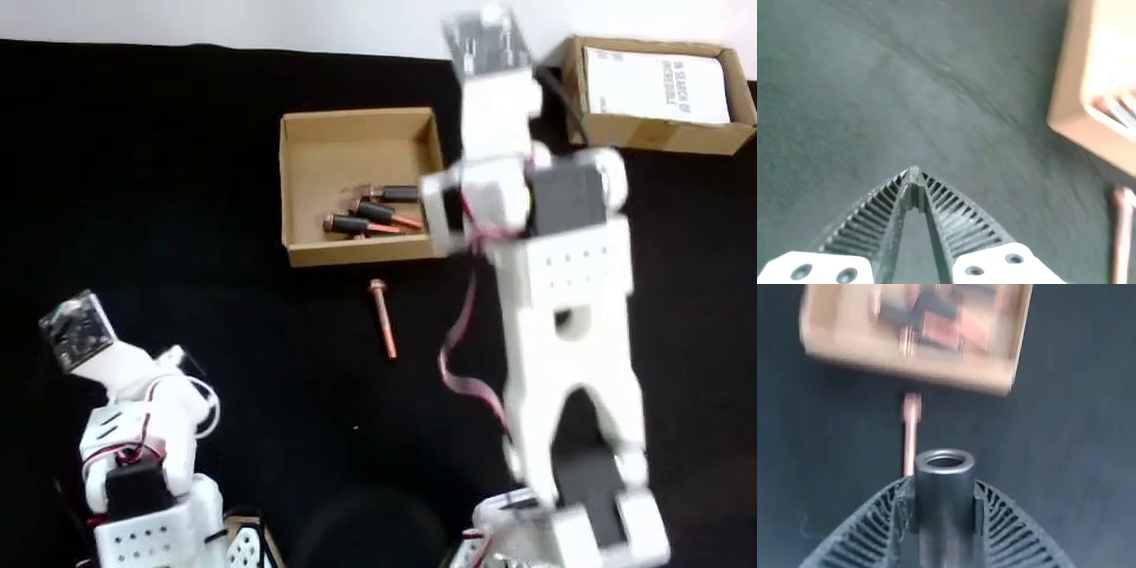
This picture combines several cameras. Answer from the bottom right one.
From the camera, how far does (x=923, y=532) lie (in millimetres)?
123

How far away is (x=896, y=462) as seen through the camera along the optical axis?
1.025 ft

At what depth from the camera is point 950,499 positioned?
117mm

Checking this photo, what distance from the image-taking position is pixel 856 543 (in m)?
0.10

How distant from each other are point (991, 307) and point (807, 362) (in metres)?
0.17

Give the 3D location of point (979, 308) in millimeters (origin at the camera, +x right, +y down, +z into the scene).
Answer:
(28, -98, 308)

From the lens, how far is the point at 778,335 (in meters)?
0.33

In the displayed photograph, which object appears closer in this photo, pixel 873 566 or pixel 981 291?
pixel 873 566

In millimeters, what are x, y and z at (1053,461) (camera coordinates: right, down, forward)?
(89, 30, 305)

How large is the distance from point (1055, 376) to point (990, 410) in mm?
62

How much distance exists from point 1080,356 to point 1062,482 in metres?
0.11

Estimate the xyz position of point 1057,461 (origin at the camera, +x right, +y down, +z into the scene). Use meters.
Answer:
(0.093, 0.030, 0.305)

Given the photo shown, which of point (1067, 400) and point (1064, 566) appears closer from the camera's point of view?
point (1064, 566)

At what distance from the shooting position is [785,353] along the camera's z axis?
329mm

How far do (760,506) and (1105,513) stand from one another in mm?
288

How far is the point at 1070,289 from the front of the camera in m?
0.32

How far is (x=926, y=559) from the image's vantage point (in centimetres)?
12.6

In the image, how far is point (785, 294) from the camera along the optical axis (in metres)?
0.34

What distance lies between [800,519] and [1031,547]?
26.3cm

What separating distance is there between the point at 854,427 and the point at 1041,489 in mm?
166

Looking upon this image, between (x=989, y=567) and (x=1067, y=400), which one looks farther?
(x=1067, y=400)
